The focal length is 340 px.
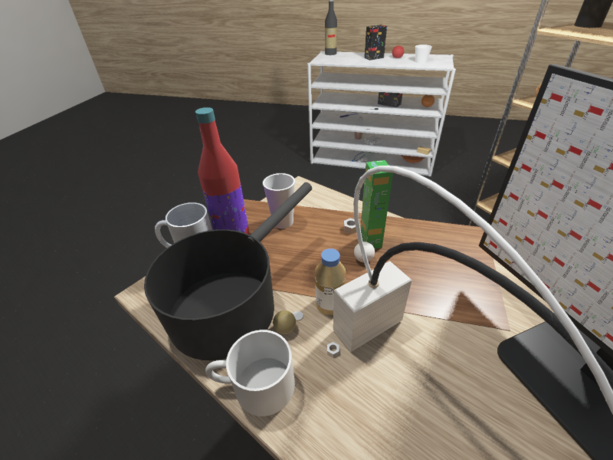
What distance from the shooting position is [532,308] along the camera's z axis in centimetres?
29.9

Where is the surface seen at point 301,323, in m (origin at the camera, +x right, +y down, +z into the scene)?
(-0.009, 0.166, 0.606)

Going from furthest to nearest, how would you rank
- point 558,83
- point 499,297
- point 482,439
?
1. point 499,297
2. point 482,439
3. point 558,83

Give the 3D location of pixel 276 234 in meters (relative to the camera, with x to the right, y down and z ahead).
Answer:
(-0.069, 0.010, 0.794)

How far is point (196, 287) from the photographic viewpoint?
67.1cm

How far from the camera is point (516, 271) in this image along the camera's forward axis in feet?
1.849

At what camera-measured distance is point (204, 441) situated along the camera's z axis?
1079 mm

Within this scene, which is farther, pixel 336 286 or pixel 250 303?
pixel 336 286

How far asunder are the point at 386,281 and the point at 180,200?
187.0 cm

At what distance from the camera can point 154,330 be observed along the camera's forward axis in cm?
60.4

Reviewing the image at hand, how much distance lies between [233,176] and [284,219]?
0.182m

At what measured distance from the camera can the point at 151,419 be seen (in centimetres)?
113.6

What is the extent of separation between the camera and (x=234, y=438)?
3.557 ft

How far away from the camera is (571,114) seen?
420 mm

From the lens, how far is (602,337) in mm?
458

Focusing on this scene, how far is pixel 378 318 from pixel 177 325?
308 millimetres

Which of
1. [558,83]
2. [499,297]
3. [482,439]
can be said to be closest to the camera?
[558,83]

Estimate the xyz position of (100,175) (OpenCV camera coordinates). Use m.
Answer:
(-1.460, -0.383, 2.411)

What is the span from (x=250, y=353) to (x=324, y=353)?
0.122 m

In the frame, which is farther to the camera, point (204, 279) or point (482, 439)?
point (204, 279)

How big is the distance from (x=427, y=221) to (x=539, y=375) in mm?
388

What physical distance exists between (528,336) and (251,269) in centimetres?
49.7

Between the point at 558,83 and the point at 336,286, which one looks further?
the point at 336,286
